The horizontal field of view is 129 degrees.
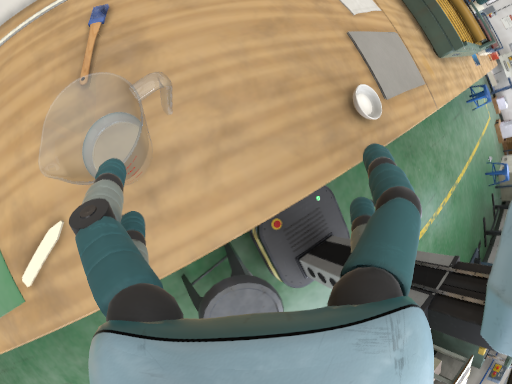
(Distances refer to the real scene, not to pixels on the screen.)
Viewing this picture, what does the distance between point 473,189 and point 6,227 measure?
415.6 centimetres

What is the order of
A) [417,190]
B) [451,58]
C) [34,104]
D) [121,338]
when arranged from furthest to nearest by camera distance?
[417,190]
[451,58]
[34,104]
[121,338]

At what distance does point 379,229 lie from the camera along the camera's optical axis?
57mm

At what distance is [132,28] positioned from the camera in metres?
0.31

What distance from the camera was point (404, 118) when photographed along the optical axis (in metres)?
0.52

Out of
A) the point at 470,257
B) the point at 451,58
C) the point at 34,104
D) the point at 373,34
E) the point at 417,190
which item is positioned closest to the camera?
the point at 34,104

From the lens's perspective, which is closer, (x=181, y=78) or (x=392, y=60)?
(x=181, y=78)

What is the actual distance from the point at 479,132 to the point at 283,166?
15.176ft

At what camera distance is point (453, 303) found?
33.1 centimetres

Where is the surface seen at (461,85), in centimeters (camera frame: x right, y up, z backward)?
(108.5, 56.2, -74.8)

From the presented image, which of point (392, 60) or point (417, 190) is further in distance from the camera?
point (417, 190)

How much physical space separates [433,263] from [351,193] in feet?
3.16

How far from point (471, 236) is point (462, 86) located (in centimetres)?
274.2

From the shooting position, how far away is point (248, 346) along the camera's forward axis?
2.9cm

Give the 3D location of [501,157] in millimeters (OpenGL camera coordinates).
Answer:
(6195, 871, -3230)

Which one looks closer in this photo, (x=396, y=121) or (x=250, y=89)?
(x=250, y=89)

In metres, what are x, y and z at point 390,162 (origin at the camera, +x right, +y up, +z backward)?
(0.063, 0.014, -0.093)

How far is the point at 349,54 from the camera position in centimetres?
46.7

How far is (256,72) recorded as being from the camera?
386 millimetres

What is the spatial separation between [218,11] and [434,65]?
89.5 centimetres

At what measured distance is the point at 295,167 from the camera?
39.9cm

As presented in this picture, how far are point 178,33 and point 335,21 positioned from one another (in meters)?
0.42

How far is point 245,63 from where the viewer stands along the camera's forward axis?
380 millimetres
